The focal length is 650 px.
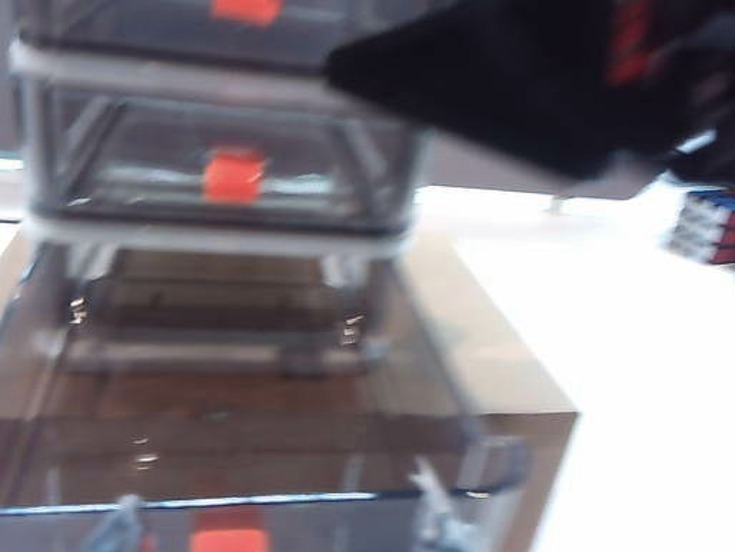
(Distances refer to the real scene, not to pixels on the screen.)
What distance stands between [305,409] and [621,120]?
0.14 meters

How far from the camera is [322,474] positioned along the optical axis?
0.23 metres

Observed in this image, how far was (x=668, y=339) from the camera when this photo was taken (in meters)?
0.54

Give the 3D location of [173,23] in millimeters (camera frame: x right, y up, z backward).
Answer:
(-56, 72, -184)

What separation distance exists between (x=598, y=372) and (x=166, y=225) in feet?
1.18

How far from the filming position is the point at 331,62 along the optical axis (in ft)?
0.63

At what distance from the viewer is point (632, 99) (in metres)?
0.15

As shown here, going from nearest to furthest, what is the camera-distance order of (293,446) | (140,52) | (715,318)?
(140,52)
(293,446)
(715,318)

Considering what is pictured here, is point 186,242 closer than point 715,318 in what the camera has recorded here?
Yes

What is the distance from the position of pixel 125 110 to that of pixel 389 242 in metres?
0.10

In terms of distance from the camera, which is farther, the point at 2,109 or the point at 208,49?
the point at 2,109

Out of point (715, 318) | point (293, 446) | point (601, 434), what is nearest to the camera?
point (293, 446)

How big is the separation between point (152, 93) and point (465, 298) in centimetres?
19.6

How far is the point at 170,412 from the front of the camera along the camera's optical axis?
0.22 meters

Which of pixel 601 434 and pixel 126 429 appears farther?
pixel 601 434

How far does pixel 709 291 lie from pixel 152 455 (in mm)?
602

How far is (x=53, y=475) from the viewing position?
0.21 meters

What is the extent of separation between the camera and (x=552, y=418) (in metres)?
0.25

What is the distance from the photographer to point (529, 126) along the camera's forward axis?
0.549ft

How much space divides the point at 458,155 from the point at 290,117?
1.737 ft

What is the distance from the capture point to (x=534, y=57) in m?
0.16

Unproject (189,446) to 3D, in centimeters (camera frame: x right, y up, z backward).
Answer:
(-6.1, -5.8, -22.0)

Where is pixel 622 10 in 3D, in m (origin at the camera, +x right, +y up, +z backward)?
(0.057, 0.060, -0.148)
